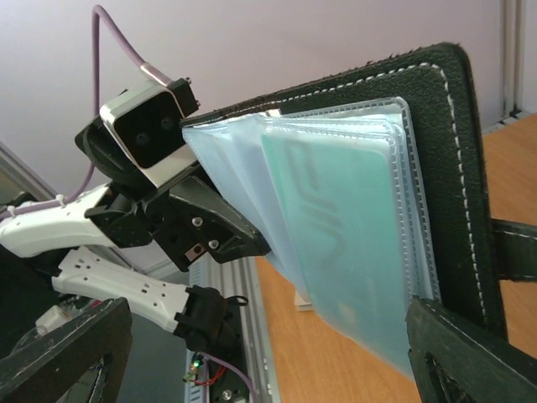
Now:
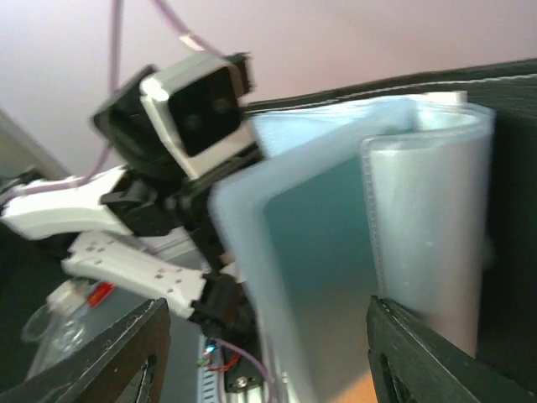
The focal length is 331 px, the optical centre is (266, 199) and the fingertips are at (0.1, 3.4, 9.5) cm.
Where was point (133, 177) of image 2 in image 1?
[116, 193]
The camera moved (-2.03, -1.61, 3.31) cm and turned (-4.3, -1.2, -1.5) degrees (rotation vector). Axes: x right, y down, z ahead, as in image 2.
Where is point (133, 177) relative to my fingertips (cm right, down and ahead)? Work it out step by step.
Same point in image 1: (116, 193)
Lens distortion: small
Without the rotation = (116, 193) rotated by (4.3, 1.2, 1.5) degrees = (124, 164)
Disparity in y = 164 - 177 = -13 px
Pixels from centre = 164 - 199 = -35 px
Depth = (focal length * move down - pixels from centre * move ahead) / disparity = (331 * (-1.61) - (-35) * 3.31) / (-13) = (-532.91 - (-115.85)) / (-13) = -417.06 / (-13) = 32.1 cm
Right of the camera = (x - centre x) * depth / focal length = (133 - 266) * 32.1 / 331 = -12.9 cm
Down from the camera = (y - centre y) * depth / focal length = (177 - 199) * 32.1 / 331 = -2.1 cm
From the fingertips = (right, down, depth) - fingertips = (-12.9, -2.1, 32.1) - (0.1, 3.4, 9.5) = (-13.0, -5.5, 22.6) cm
Between the fingers? no
